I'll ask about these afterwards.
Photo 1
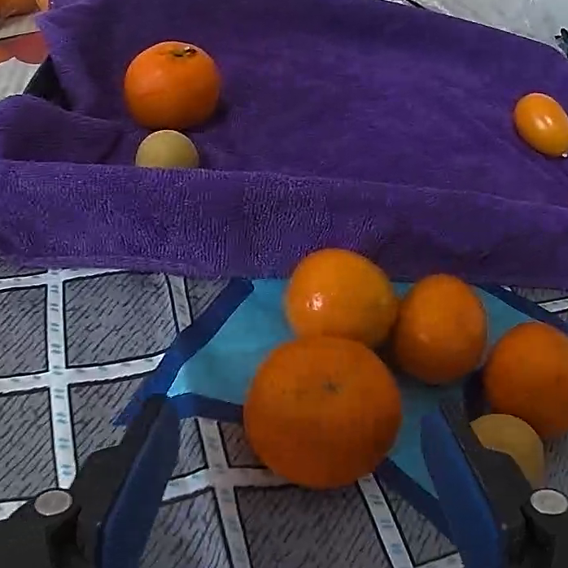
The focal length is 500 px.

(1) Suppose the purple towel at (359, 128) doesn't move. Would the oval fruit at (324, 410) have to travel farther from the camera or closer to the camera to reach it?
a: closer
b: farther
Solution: b
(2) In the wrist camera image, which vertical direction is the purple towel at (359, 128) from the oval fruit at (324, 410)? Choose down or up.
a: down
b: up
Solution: b
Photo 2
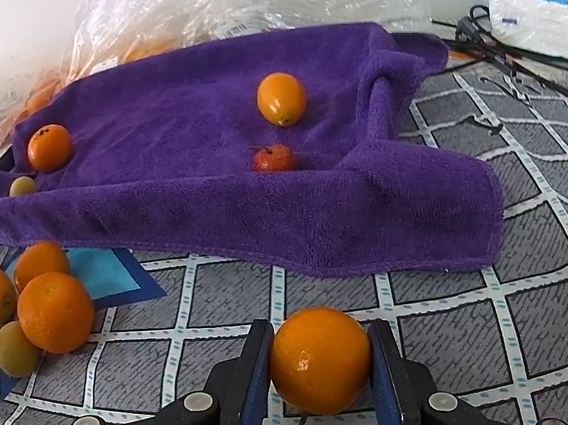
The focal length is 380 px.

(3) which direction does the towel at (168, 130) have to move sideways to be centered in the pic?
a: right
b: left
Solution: a
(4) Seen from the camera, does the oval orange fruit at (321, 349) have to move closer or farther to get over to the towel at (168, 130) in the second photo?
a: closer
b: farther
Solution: b
